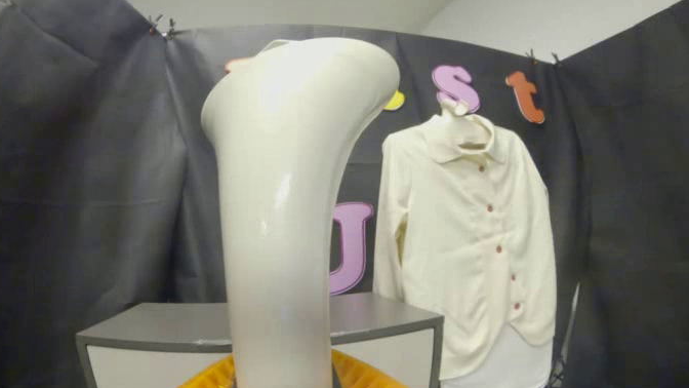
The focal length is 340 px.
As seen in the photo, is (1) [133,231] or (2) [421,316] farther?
(1) [133,231]

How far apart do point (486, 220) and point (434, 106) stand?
601 millimetres

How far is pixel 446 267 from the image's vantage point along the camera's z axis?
60.2 centimetres

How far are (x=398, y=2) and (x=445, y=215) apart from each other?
2.424m

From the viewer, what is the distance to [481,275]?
615 mm

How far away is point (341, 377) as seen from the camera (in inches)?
4.27

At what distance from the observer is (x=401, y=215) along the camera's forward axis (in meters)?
0.615

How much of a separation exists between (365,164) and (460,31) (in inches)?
79.08

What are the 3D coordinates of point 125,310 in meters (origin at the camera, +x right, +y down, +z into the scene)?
(-0.426, 0.266, 0.525)

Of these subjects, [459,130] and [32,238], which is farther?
[459,130]

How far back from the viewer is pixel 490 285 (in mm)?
612

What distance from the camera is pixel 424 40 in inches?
47.36

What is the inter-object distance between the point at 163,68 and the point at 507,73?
1.350m

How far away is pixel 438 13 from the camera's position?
2426mm

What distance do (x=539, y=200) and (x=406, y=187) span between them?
0.368 metres

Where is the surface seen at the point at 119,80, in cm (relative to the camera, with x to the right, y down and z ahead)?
(-54.6, -34.1, 65.9)

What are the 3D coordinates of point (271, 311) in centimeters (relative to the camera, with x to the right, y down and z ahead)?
(-2.2, 4.2, 9.6)

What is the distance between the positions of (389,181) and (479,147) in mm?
254

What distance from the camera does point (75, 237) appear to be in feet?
1.556

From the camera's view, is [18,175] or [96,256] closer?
[18,175]

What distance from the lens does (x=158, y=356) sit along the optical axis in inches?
12.56

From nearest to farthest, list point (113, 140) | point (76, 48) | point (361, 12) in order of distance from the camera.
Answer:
point (76, 48) < point (113, 140) < point (361, 12)

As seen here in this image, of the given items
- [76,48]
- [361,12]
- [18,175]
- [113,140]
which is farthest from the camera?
[361,12]
